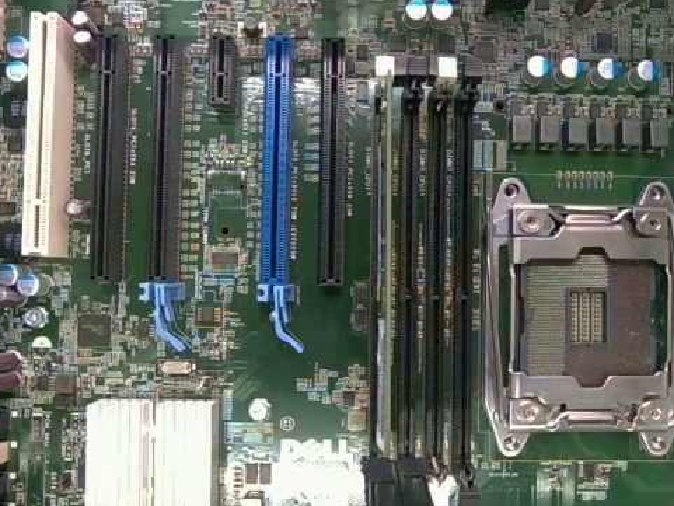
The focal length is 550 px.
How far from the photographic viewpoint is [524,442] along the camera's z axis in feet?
0.662

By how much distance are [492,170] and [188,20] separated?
13.1 cm

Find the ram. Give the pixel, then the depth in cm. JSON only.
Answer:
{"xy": [381, 278], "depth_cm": 20.7}

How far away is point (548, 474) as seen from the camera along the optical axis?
202 millimetres

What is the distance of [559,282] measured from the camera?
203mm

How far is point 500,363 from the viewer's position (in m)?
0.203

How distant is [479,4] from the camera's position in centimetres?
21.5

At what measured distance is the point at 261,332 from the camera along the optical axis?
0.685 ft

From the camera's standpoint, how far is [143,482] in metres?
0.197

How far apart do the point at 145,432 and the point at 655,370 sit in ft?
0.625

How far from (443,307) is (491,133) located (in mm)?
69

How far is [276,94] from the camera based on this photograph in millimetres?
208

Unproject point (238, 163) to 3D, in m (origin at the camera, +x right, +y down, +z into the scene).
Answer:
(-0.037, -0.034, 0.214)

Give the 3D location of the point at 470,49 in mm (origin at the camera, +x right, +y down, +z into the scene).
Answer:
(52, -79, 214)

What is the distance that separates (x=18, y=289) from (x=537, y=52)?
21.4cm
